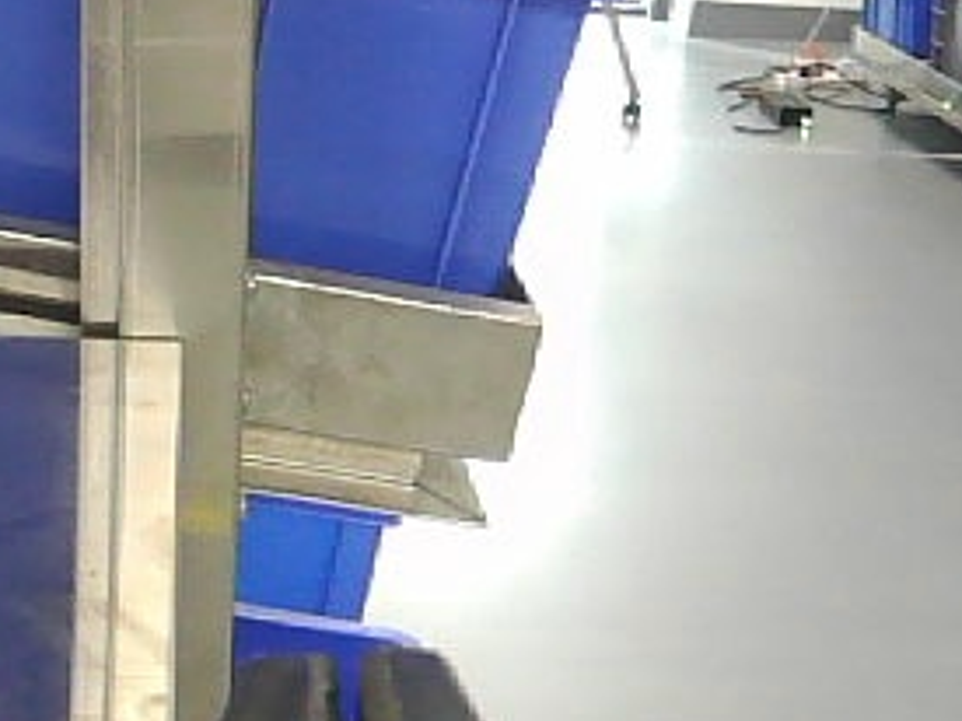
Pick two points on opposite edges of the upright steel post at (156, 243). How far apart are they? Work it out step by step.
Actual size ≈ 6.4 cm
Edge pixels: (78, 243), (245, 245)
Size in the image = √((245 - 78)² + (245 - 243)²) = 167 px
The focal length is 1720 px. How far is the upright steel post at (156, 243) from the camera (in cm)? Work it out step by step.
Distance from the camera = focal length × actual size / size in the image = 1720 × 6.4 / 167 = 65.9 cm
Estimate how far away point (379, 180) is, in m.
0.75
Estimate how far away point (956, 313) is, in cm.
315.4
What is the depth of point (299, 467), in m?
0.76
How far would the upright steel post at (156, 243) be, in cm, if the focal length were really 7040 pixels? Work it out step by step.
Distance from the camera = focal length × actual size / size in the image = 7040 × 6.4 / 167 = 269.8 cm
